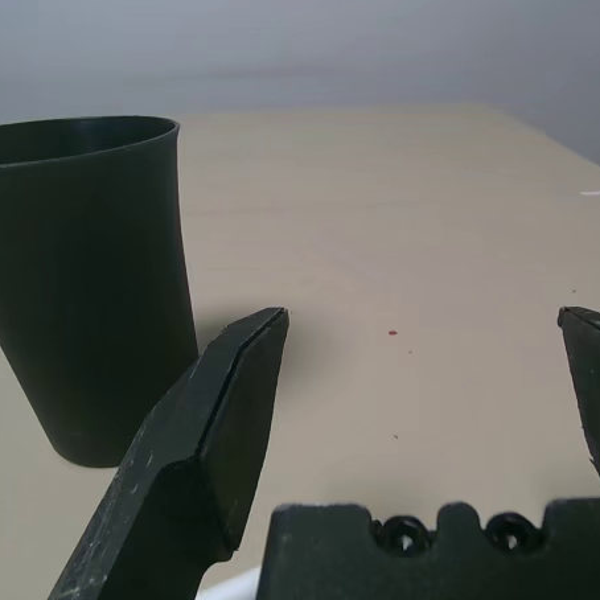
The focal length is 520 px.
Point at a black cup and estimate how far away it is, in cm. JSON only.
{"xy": [69, 259], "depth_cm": 15.3}
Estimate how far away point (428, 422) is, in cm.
21.2
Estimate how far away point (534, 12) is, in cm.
96.8
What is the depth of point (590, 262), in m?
0.349
